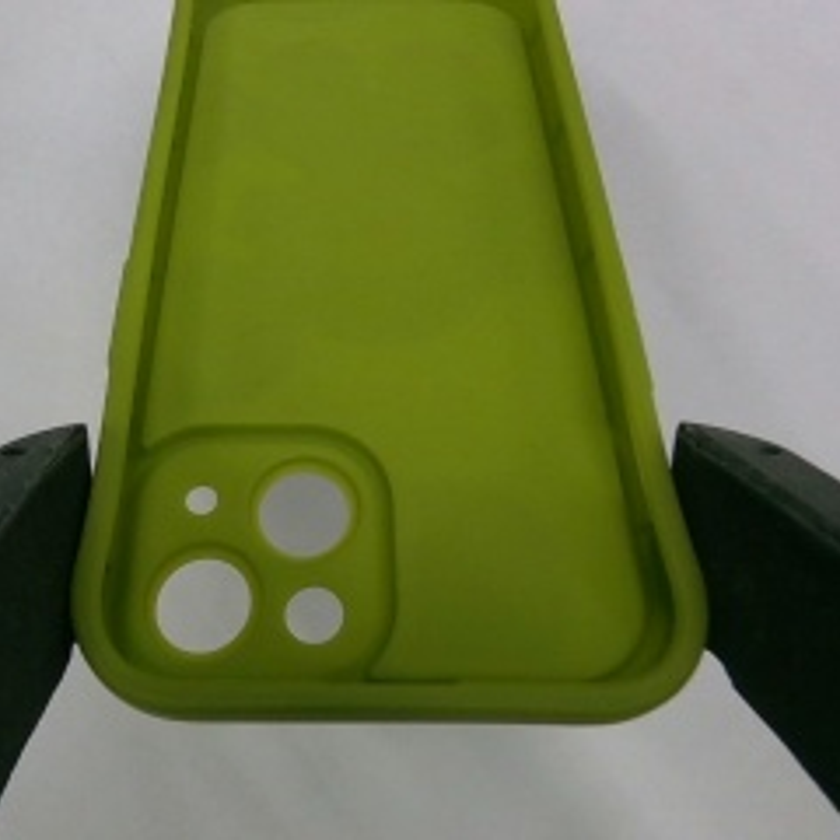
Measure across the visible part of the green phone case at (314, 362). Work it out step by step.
Actual span ≈ 7.1 cm
Edges: (110, 362), (645, 362)
Span in pixels = 645 - 110 = 535 px
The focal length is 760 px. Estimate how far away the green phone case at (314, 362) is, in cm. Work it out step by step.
Depth = focal length * actual span / span in pixels = 760 * 7.1 / 535 = 10.1 cm
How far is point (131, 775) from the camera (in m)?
0.182
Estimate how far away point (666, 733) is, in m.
0.184
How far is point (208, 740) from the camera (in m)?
0.184
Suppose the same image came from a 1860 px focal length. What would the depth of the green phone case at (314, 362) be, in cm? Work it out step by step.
Depth = focal length * actual span / span in pixels = 1860 * 7.1 / 535 = 24.7 cm
